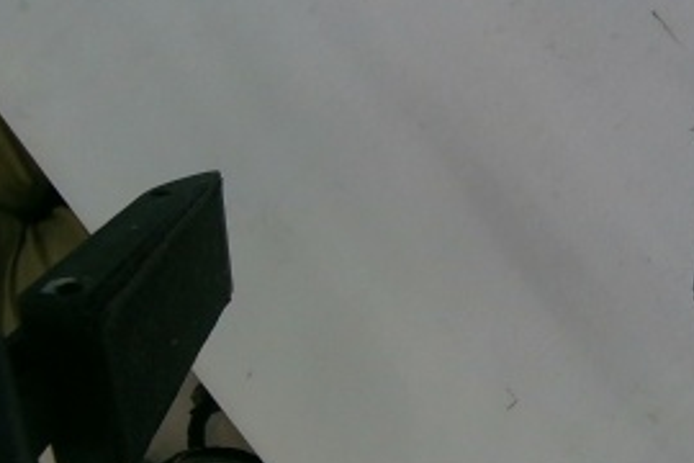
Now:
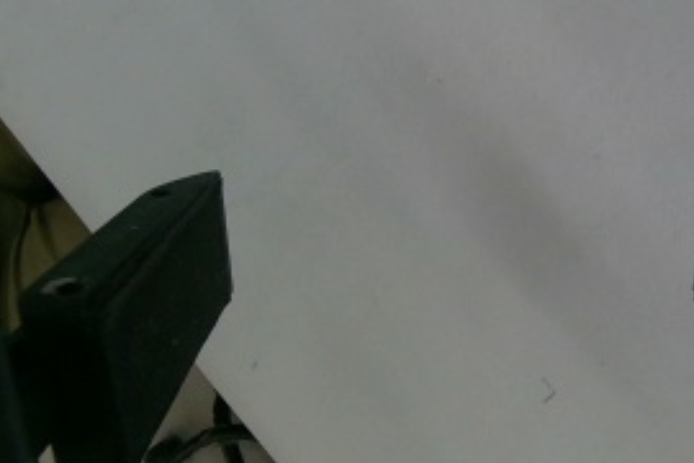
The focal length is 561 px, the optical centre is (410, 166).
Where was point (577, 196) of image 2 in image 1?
[537, 228]
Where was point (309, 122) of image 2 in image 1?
[306, 157]
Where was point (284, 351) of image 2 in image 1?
[276, 362]
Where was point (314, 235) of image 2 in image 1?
[308, 258]
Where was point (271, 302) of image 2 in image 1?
[266, 317]
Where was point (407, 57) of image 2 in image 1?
[394, 104]
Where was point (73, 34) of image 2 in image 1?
[96, 73]
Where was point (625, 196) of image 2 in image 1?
[579, 229]
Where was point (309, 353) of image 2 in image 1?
[299, 364]
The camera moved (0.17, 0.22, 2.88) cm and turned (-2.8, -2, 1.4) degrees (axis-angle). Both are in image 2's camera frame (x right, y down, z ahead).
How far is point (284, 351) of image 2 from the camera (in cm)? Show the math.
In image 1: (276, 362)
Lens distortion: small
With the camera's turn undone = (276, 362) rotated by (2.8, 2, -1.4) degrees = (303, 333)
Disparity in x = 303 − 284 = 19 px
Pixels from centre = 303 − 410 = -107 px
Depth = (focal length × move right − pixels from centre × move ahead) / disparity = (561 × 0.17 − (-107) × 2.88) / 19 = (95.37 − (-308.16)) / 19 = 403.53 / 19 = 21.2 cm
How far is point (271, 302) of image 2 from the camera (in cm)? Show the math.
In image 1: (266, 317)
Lens distortion: small
With the camera's turn undone = (266, 317) rotated by (2.8, 2, -1.4) degrees = (292, 290)
Disparity in x = 292 − 271 = 21 px
Pixels from centre = 292 − 410 = -118 px
Depth = (focal length × move right − pixels from centre × move ahead) / disparity = (561 × 0.17 − (-118) × 2.88) / 21 = (95.37 − (-339.84)) / 21 = 435.21 / 21 = 20.7 cm
